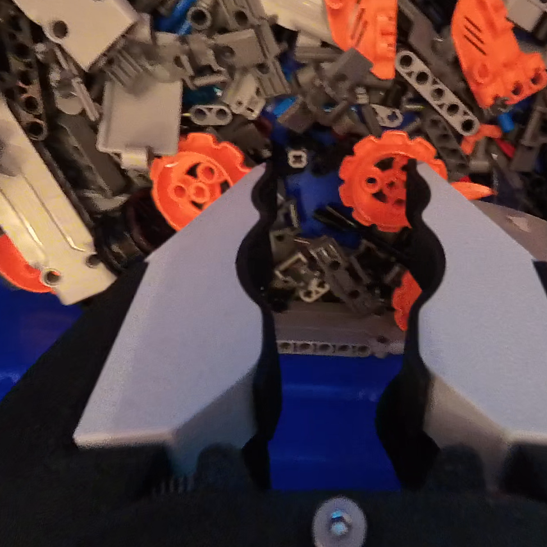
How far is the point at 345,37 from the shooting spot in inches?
5.29

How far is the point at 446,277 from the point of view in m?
0.09

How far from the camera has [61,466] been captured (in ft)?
0.22

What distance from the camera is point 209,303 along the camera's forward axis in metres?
0.09

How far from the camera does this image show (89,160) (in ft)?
0.56

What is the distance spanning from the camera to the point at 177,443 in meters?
0.07

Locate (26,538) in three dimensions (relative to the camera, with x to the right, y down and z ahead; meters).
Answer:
(-0.027, 0.029, 0.062)

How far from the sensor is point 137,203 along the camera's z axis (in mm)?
168

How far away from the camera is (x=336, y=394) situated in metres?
0.18

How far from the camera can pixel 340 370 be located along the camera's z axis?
0.19 m
